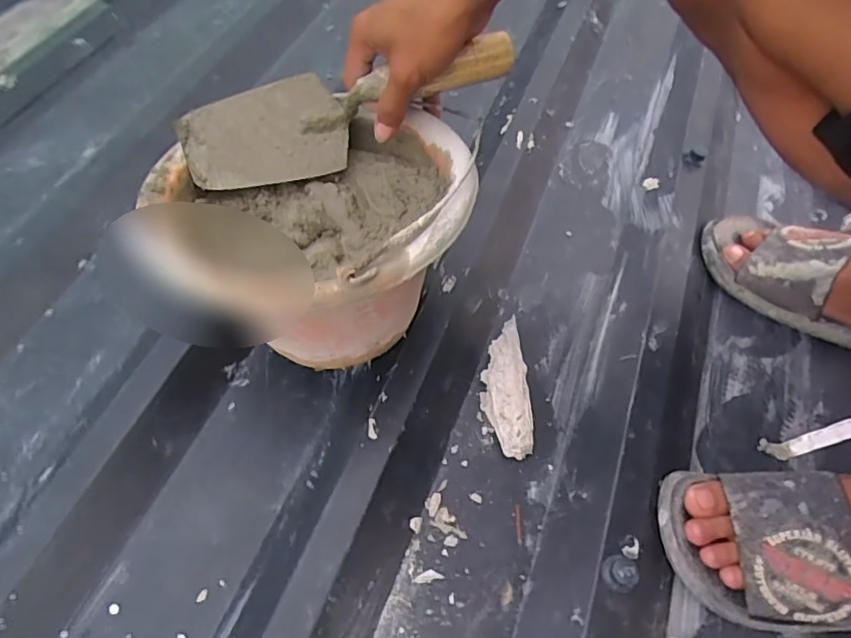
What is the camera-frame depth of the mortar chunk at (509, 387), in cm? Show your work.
Edges: (505, 322), (521, 460)
Actual size across the view ≈ 12.9 cm
Size in the image = sqrt((521 - 505)^2 + (460 - 322)^2) = 139 px
Focal length ≈ 530 px
Depth = focal length * actual size / size in the image = 530 * 12.9 / 139 = 49.2 cm
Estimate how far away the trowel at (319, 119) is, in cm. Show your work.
Edges: (176, 134), (515, 60)
Actual size across the view ≈ 29.5 cm
Size in the image = sqrt((515 - 176)^2 + (134 - 60)^2) = 347 px
Depth = focal length * actual size / size in the image = 530 * 29.5 / 347 = 45.1 cm
